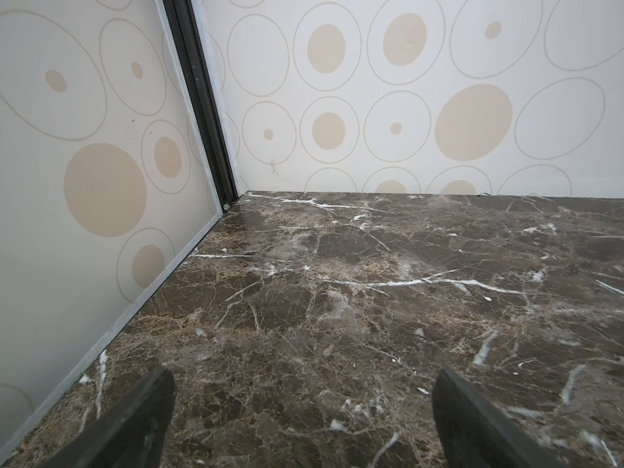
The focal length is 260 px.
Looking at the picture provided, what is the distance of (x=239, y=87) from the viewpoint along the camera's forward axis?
450mm

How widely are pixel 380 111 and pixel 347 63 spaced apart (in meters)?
0.085

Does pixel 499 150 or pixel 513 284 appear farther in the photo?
pixel 499 150

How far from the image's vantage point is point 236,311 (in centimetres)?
27.4

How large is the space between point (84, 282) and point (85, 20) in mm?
270

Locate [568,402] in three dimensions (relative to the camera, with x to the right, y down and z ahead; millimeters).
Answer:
(177, 109, 188)

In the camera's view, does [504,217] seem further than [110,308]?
Yes

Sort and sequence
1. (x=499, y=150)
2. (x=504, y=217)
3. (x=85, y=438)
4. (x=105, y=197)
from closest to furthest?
(x=85, y=438) → (x=105, y=197) → (x=504, y=217) → (x=499, y=150)

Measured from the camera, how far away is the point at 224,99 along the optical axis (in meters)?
0.465

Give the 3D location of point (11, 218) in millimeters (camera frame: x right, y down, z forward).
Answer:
(-270, -13, 225)

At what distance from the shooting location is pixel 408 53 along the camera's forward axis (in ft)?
1.269

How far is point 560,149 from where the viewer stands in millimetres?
411

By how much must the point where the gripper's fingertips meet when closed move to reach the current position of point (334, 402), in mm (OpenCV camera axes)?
(21, 67, 103)

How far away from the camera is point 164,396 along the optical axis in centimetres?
8.6

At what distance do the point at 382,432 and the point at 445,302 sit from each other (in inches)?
5.31

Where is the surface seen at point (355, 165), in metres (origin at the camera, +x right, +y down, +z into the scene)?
(0.078, -0.117, 0.482)

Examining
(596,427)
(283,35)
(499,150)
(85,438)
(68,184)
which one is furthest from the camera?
(499,150)

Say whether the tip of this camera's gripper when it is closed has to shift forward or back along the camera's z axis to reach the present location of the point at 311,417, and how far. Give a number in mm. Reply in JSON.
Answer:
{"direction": "forward", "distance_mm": 96}

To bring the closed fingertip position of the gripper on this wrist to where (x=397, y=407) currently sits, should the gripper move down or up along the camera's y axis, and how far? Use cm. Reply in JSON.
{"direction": "down", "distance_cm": 6.6}

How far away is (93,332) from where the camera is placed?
0.301 m

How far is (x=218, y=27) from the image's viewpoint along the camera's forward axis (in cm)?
40.9

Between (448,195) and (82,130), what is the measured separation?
0.504 metres

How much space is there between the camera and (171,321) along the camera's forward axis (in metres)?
0.269

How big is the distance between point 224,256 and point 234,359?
0.152 meters

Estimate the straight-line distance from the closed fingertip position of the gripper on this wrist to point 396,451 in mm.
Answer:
126

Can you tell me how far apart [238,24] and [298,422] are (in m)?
0.491
